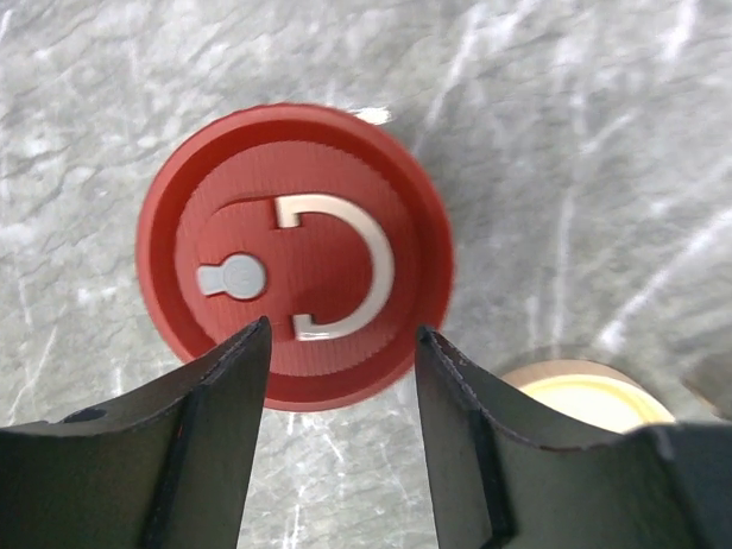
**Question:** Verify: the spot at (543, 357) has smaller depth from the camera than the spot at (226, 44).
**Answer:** Nope.

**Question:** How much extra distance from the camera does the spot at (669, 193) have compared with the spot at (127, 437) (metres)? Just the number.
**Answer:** 0.155

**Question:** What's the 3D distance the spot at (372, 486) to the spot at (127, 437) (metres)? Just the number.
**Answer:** 0.233

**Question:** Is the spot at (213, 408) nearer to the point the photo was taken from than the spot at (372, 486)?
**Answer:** Yep.

